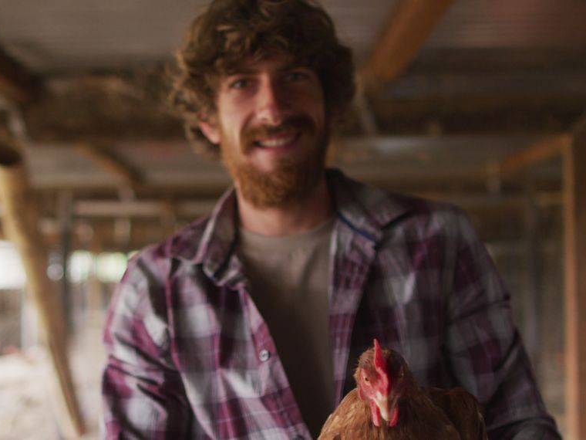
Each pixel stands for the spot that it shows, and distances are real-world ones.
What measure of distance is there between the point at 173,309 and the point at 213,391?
23 cm

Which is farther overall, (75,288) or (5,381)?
(75,288)

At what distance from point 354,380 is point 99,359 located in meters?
8.56

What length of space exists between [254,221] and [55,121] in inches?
90.4

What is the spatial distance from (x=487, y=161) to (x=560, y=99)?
223 cm

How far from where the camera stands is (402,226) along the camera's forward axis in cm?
142

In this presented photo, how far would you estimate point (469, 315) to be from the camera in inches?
53.7

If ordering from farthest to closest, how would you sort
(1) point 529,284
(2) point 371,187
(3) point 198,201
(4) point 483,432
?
(3) point 198,201 > (1) point 529,284 > (2) point 371,187 > (4) point 483,432

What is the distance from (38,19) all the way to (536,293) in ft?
14.5

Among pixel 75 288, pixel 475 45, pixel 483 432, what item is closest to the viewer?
pixel 483 432

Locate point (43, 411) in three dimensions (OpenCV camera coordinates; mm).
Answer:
(-2728, 2095, 5847)

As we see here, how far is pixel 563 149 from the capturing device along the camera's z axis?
3417 mm

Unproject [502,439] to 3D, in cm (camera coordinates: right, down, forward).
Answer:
(48, 50, 126)

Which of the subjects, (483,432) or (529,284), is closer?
(483,432)

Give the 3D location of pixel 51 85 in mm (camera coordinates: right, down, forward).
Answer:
(-1563, -870, 3458)

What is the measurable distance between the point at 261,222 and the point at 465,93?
8.34 feet

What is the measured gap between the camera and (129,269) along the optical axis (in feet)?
4.88

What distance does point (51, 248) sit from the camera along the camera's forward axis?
13716 mm

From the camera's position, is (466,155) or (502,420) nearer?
(502,420)

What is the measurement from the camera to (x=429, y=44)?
302 cm

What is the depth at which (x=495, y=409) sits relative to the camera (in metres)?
1.28

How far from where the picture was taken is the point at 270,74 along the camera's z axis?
1.44 meters

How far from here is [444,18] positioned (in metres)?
2.69
